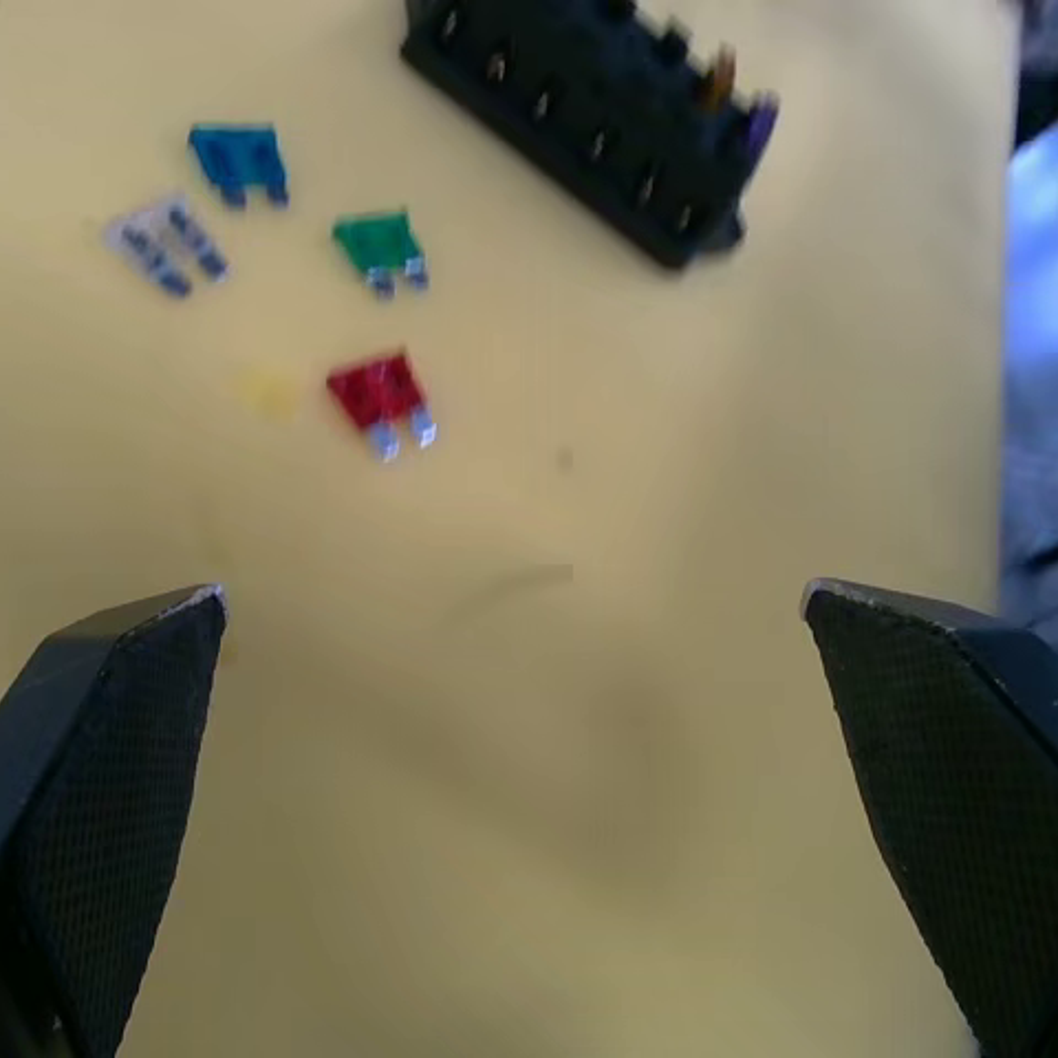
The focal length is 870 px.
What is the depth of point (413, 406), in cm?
17.1
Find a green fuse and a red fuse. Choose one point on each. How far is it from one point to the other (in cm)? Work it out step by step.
Green fuse: pixel (380, 243), depth ≈ 18.7 cm
Red fuse: pixel (380, 395), depth ≈ 16.9 cm
Difference in the image plane ≈ 3.6 cm
Depth difference = 18.7 - 16.9 = 1.8 cm
Straight-line distance = sqrt(difference in the image plane^2 + depth difference^2) = sqrt(3.6^2 + 1.8^2) = 4.0 cm
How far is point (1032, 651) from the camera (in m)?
0.07
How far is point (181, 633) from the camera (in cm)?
8.8
